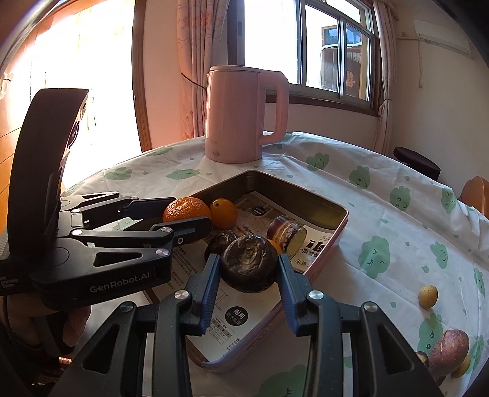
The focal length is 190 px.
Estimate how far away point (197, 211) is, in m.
0.159
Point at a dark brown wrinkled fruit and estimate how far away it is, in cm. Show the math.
Pixel: (250, 259)
Edges: (220, 264), (278, 264)
Size in the image = 278 - 220 = 58 px
Physical size ≈ 3.4 cm
Depth = focal length * physical size / size in the image = 190 * 3.4 / 58 = 11.1 cm
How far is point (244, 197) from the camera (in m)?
0.275
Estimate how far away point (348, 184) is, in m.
0.313
